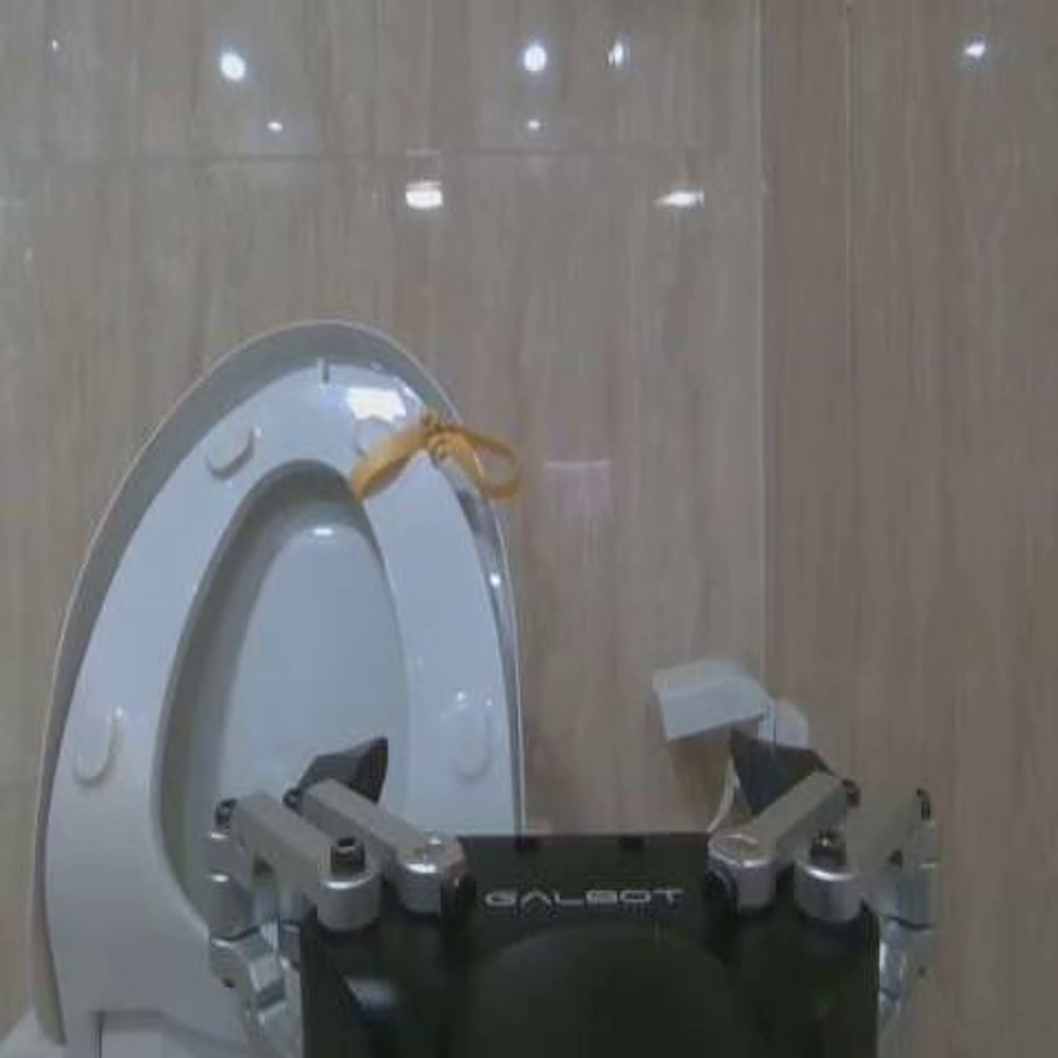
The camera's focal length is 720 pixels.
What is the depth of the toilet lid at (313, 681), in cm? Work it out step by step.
True size ≈ 38.3 cm
Endpoints: (56, 681), (516, 681)
Apparent size = 516 - 56 = 460 px
Distance = focal length * true size / apparent size = 720 * 38.3 / 460 = 59.9 cm
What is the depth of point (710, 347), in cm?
88.8
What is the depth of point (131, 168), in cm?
89.1
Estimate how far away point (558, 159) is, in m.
0.895
